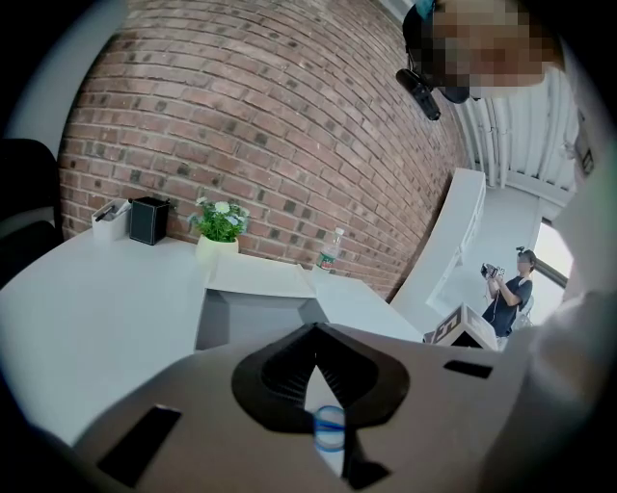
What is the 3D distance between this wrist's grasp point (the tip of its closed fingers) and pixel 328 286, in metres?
0.49

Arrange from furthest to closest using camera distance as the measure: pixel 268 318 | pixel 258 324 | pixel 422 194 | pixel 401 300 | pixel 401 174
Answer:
pixel 401 300
pixel 422 194
pixel 401 174
pixel 268 318
pixel 258 324

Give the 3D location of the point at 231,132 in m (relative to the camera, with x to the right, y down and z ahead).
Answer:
(-0.246, -0.366, 0.346)

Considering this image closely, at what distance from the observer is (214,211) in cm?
35.8

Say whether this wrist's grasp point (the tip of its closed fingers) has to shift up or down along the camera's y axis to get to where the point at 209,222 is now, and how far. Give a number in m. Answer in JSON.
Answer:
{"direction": "up", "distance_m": 0.126}

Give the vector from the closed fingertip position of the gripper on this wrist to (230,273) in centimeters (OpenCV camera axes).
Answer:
(-17.0, -0.4, 16.0)

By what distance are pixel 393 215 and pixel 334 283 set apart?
557 mm

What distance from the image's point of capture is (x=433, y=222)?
1076 millimetres

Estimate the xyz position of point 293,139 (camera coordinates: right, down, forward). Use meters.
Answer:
(-0.061, -0.383, 0.429)

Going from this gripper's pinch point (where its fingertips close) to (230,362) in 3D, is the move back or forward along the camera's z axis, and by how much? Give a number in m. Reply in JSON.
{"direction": "back", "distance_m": 0.059}

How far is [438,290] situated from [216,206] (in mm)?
1418

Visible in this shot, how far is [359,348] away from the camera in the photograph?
69 millimetres

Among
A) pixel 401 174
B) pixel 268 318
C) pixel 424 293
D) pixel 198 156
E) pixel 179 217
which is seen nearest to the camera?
pixel 268 318

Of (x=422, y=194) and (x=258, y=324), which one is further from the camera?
(x=422, y=194)

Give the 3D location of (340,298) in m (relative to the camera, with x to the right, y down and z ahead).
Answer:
(0.111, 0.185, 0.523)

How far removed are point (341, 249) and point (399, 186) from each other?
50.8 centimetres

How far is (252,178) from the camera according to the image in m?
0.44

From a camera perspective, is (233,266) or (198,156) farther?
(198,156)

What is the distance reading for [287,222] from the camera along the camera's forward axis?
553mm

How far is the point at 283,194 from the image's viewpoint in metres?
0.50

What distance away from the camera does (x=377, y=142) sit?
1.811 feet

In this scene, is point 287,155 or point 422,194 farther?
point 422,194

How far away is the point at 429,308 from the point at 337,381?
4.092 feet

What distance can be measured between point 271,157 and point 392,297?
1.47 m

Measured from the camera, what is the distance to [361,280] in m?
0.83

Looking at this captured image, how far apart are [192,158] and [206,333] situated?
48.4cm

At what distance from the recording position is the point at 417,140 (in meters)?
0.64
